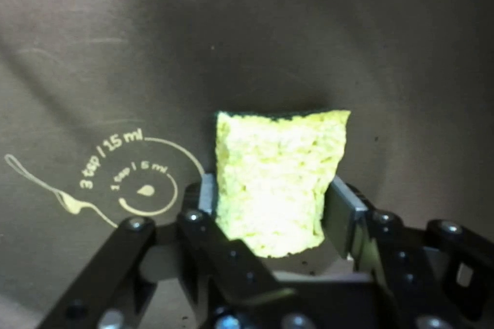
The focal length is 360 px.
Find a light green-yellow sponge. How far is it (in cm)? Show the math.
Position in the image: (278, 153)
Endpoints: (218, 184), (329, 183)
Apparent size = √((329 − 218)² + (184 − 183)²) = 111 px
True size ≈ 4.6 cm
Depth = focal length × true size ÷ apparent size = 360 × 4.6 ÷ 111 = 14.9 cm
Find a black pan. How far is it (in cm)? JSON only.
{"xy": [42, 66], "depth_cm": 13.8}
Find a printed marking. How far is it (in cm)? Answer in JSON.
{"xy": [71, 203], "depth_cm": 17.2}
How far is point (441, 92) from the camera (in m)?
0.145
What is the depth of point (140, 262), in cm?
10.4
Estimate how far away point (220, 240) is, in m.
0.105
